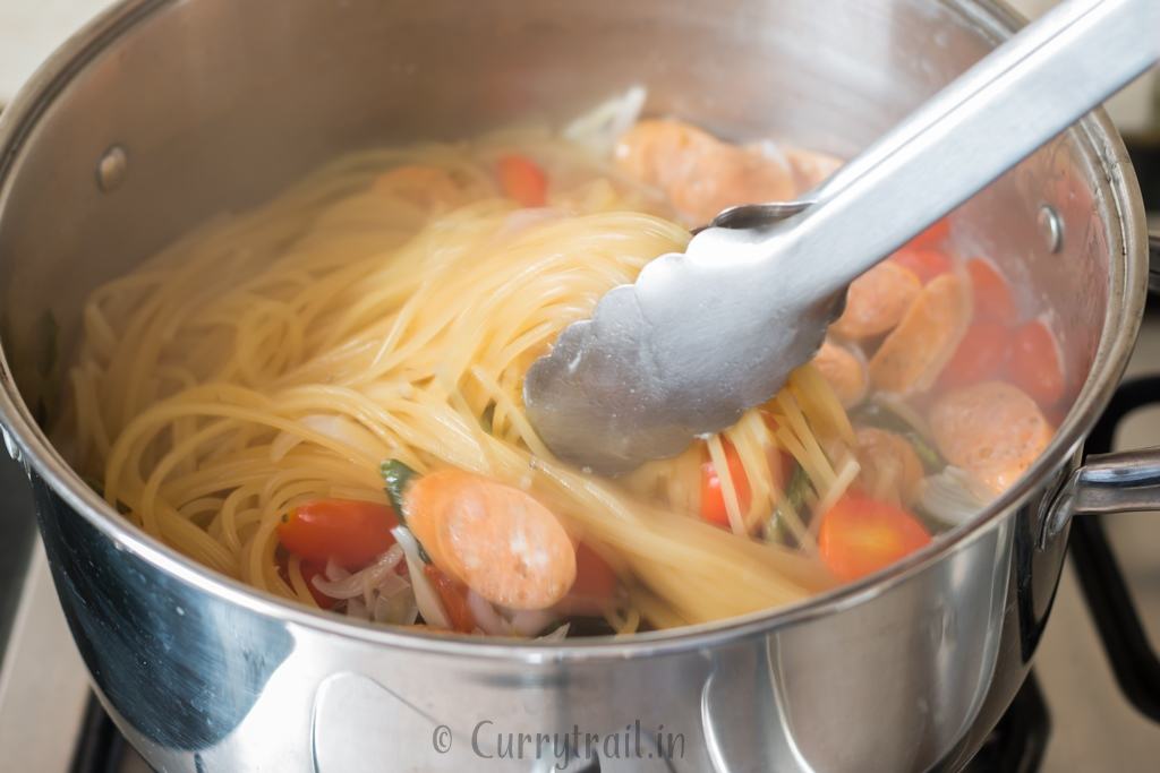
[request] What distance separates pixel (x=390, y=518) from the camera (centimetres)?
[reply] About 39.4 cm from the camera.
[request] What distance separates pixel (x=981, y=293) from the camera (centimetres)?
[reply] About 46.3 cm from the camera.
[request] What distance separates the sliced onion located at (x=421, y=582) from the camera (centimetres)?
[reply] About 37.8 cm from the camera.
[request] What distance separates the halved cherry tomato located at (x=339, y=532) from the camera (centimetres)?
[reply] About 39.0 cm from the camera.
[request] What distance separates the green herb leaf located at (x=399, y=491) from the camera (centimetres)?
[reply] About 39.5 cm from the camera.
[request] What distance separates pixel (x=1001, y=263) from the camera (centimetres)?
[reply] About 46.3 cm from the camera.
